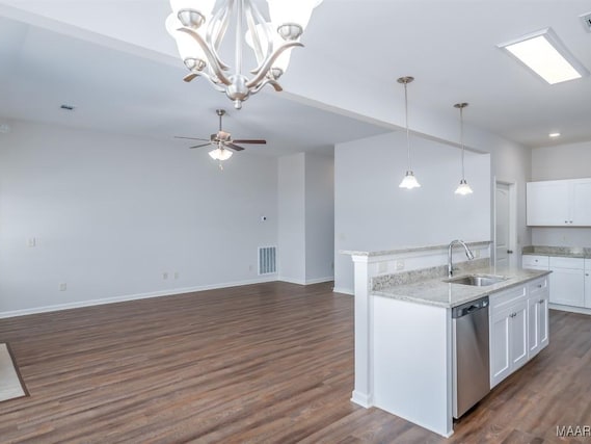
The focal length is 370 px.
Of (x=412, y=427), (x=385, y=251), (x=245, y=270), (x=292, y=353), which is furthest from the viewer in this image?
(x=245, y=270)

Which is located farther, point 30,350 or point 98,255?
point 98,255

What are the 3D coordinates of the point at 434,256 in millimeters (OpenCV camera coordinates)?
(1317, 324, 3562)

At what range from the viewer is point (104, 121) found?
18.2 ft

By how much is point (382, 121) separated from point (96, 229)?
5.00m

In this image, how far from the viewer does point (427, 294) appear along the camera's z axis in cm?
273

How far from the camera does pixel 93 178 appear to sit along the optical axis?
620cm

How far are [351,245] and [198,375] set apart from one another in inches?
167

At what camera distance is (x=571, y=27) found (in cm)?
261

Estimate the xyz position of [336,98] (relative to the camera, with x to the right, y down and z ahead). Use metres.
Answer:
(0.34, -1.05, 3.19)

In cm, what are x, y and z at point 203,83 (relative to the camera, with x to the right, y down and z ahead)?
(-97, -145, 392)

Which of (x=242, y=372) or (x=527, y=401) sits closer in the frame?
(x=527, y=401)

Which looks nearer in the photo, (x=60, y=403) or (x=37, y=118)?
(x=60, y=403)

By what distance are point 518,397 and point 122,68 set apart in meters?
4.48

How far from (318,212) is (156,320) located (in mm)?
4361

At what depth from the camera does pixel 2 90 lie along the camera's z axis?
13.6 ft

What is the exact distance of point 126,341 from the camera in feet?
14.2

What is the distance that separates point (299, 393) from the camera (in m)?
3.02

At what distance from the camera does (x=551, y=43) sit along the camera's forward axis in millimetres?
2800

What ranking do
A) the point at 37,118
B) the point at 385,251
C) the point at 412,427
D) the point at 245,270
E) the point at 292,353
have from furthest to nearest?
the point at 245,270 → the point at 37,118 → the point at 292,353 → the point at 385,251 → the point at 412,427

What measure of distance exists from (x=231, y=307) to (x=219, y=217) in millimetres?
2357

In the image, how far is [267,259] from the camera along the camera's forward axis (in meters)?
8.62

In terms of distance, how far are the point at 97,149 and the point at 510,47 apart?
5998 mm
